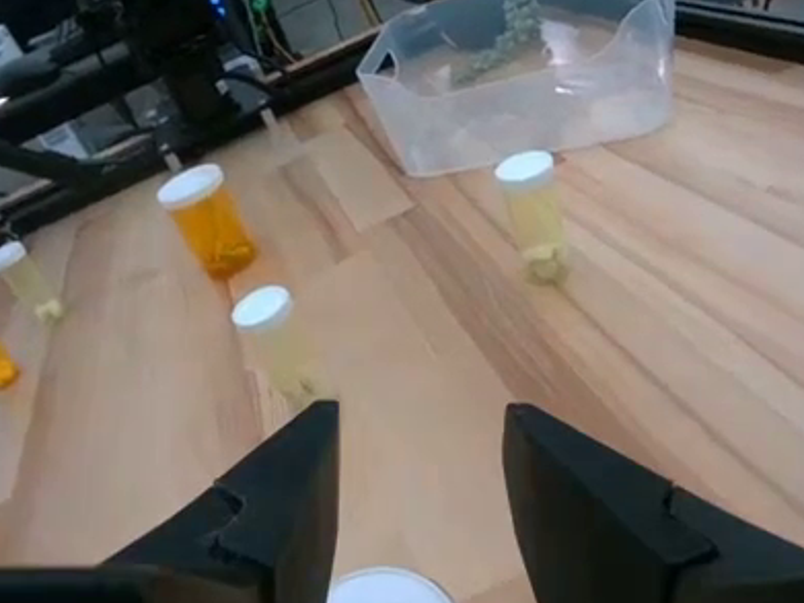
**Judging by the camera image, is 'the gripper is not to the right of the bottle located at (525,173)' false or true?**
true

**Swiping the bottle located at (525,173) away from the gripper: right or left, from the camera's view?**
right

